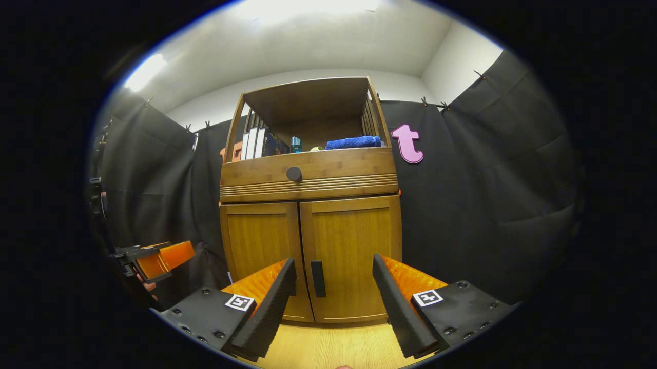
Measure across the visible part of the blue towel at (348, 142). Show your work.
Actual size ≈ 18.0 cm
Edges: (326, 144), (381, 140)
Apparent size = √((381 − 326)² + (144 − 140)²) = 55 px
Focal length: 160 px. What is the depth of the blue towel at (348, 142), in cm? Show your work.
Depth = focal length × actual size / apparent size = 160 × 18.0 / 55 = 52.4 cm
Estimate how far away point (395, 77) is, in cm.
168.3
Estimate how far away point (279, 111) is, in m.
0.794
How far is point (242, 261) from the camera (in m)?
0.434
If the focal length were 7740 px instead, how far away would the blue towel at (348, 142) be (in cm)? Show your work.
Depth = focal length × actual size / apparent size = 7740 × 18.0 / 55 = 2533.1 cm
